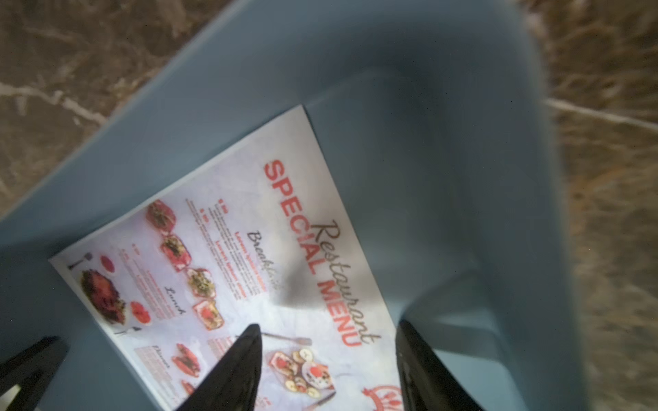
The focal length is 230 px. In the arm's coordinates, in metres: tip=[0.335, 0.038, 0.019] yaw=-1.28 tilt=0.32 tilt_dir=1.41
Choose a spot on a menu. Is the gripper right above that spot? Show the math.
Menu: pixel (236, 250)
Going straight down, the gripper lands at: (334, 320)
Error right in the image ~ -0.047 m
Error up in the image ~ 0.025 m
Image right, in the arm's axes = (cos(yaw), sin(yaw)) = (cos(-1.28), sin(-1.28)) = (0.287, -0.958)
Image up, in the arm's axes = (-sin(yaw), cos(yaw)) = (0.958, 0.287)
Move = error right * image right + error up * image up = -0.047 * (0.287, -0.958) + 0.025 * (0.958, 0.287) = (0.010, 0.052) m
New position = tip + move = (0.335, 0.038) + (0.010, 0.052) = (0.345, 0.090) m
Distance to move = sqrt(0.010**2 + 0.052**2) = 0.053 m
Lined up (within 0.02 m)? 0.053 >= 0.02, so no
